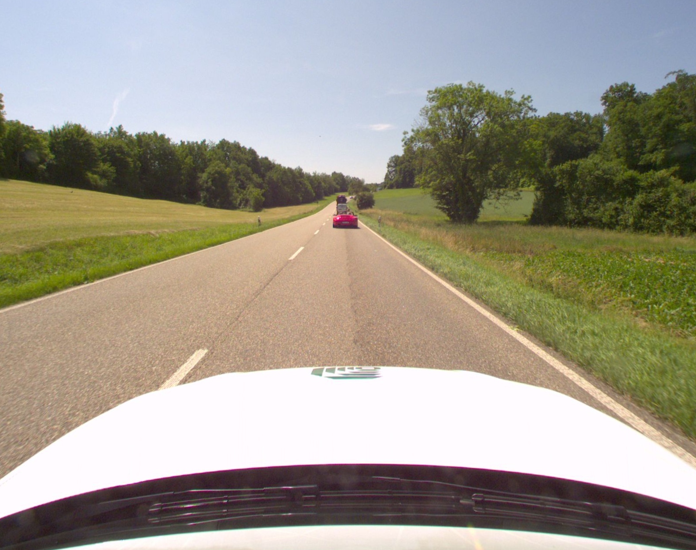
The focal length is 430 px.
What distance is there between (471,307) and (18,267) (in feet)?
33.3

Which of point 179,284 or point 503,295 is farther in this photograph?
point 179,284

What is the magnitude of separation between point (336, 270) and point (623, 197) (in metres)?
50.0

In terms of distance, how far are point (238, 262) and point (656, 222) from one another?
48.4m

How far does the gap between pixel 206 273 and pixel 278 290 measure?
287 cm

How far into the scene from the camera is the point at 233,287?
8.33 m

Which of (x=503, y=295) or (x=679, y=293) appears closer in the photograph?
(x=503, y=295)

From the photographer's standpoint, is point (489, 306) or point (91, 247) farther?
point (91, 247)

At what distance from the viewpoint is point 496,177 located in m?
56.3

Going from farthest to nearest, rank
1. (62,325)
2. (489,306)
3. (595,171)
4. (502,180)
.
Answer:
(502,180) → (595,171) → (489,306) → (62,325)

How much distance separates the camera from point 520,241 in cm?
3208

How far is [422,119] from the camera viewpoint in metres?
62.6

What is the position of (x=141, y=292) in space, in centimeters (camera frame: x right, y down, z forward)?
(-370, 29, 771)

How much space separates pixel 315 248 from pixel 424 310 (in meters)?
9.89

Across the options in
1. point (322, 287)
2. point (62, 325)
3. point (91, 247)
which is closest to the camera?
point (62, 325)

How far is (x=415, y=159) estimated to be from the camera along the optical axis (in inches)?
2251

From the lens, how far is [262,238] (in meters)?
21.5

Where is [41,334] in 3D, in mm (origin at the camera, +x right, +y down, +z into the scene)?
(-3687, 690, 5256)

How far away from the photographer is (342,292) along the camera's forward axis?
7.75 meters

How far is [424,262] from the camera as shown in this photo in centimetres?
1192

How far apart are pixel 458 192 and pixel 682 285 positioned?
45649 millimetres

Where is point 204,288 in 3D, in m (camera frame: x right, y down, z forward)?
(-2.68, 0.23, 8.09)

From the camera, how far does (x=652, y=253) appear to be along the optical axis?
30.5 m
